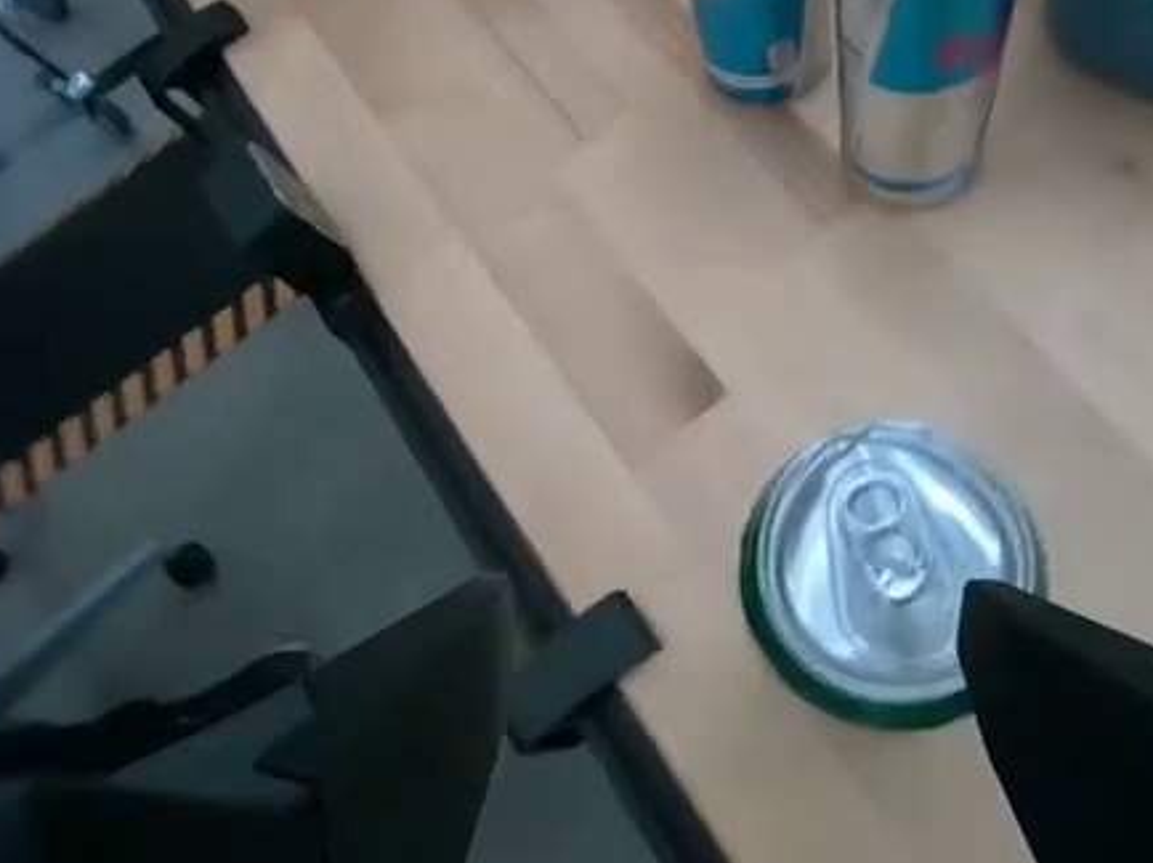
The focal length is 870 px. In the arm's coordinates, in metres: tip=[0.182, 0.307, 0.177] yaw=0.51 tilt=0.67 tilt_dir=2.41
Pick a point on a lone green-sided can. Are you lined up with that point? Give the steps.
Lone green-sided can: at (893, 569)
Spot straight below the gripper: (791, 633)
Offset right in the picture ≈ 0.021 m
Offset up in the picture ≈ 0.012 m
Picture right, in the arm's axes = (cos(yaw), sin(yaw)) = (cos(0.51), sin(0.51)) = (0.873, 0.488)
Picture up, in the arm's axes = (-sin(yaw), cos(yaw)) = (-0.488, 0.873)
Move = offset right × picture right + offset up × picture up = 0.021 × (0.873, 0.488) + 0.012 × (-0.488, 0.873) = (0.012, 0.021) m
New position = tip + move = (0.182, 0.307) + (0.012, 0.021) = (0.194, 0.328) m
Length of the move = √(0.012² + 0.021²) = 0.024 m
Lined up (within 0.02 m)? 0.024 ≥ 0.02, so no
